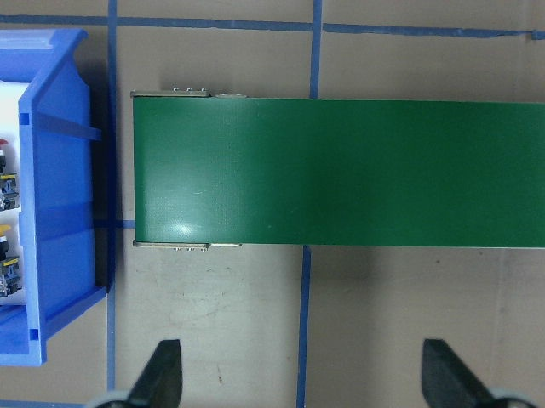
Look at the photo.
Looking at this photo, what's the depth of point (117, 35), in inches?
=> 18.1 in
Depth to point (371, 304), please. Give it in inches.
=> 19.2 in
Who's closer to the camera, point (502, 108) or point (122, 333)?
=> point (502, 108)
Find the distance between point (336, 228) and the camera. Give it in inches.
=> 16.1 in
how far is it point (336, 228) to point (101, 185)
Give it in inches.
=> 11.2 in
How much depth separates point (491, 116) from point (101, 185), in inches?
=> 3.0 in
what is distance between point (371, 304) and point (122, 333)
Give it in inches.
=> 12.3 in
